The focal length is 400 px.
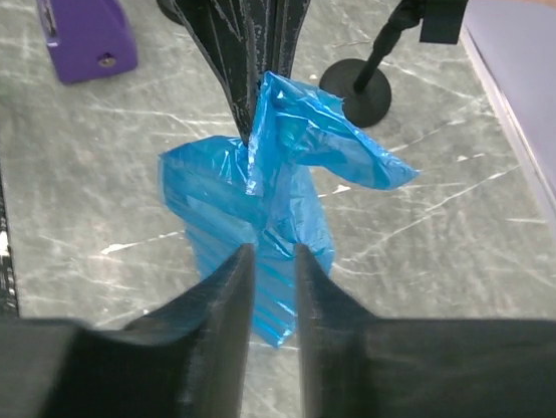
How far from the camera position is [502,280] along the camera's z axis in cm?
53.8

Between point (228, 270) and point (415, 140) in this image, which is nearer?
point (228, 270)

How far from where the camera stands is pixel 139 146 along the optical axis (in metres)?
0.525

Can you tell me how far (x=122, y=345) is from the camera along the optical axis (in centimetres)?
4.2

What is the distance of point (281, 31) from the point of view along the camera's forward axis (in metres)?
0.137

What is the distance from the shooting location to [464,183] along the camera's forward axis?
57.2 centimetres

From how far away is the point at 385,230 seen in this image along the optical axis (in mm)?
537

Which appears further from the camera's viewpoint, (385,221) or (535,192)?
(535,192)

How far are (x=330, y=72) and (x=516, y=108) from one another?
31.3cm

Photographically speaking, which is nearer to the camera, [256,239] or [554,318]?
[256,239]

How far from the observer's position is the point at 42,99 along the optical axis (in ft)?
1.724

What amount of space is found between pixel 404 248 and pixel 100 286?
0.390m

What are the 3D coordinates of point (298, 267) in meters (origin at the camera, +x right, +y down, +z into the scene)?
(0.006, 0.018, 0.121)

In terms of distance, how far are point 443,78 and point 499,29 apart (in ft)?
0.427

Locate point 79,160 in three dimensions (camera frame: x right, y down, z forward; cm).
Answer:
(-25.5, -6.3, 51.0)

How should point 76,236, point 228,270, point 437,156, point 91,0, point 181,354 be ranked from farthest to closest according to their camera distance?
point 437,156, point 76,236, point 91,0, point 228,270, point 181,354

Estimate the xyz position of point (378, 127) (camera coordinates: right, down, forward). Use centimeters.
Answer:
(14.9, -12.1, 57.8)

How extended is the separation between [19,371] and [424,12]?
46.1 cm

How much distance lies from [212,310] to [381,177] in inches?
3.34

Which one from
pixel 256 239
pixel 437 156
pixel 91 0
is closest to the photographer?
pixel 256 239

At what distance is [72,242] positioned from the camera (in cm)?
48.2

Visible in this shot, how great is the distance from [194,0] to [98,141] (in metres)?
0.409

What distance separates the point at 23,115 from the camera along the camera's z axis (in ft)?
1.698
